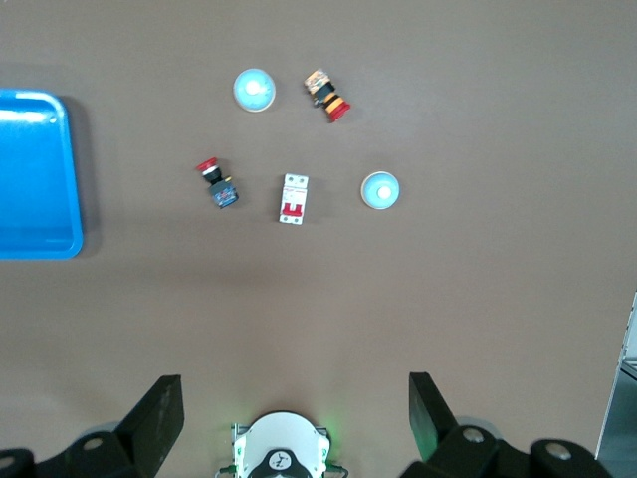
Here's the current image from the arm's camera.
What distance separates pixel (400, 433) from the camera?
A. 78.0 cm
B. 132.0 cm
A
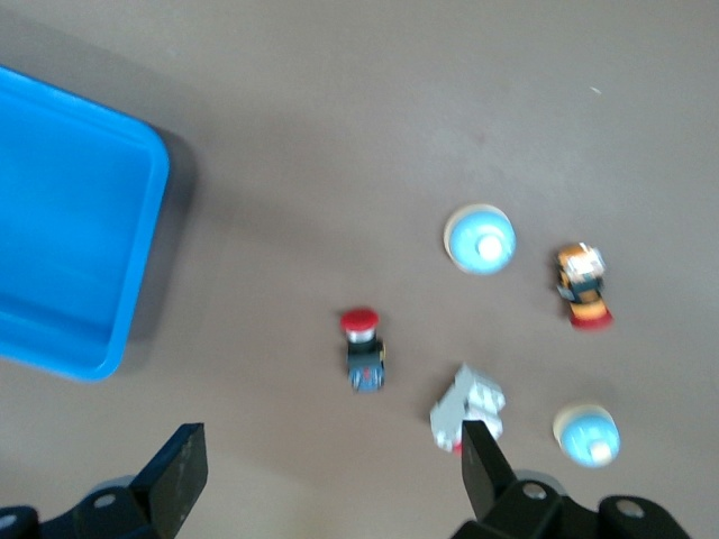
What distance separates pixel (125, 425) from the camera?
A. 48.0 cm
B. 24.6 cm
A
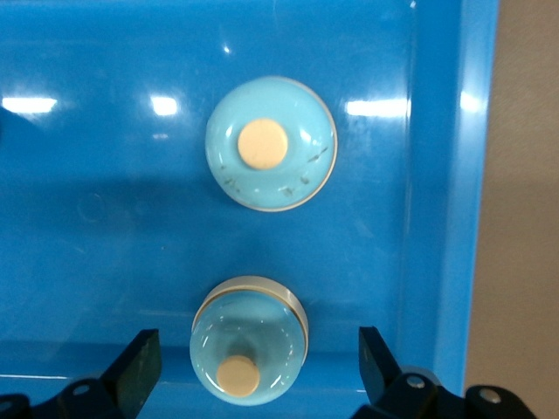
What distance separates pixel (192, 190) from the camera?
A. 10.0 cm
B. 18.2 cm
B
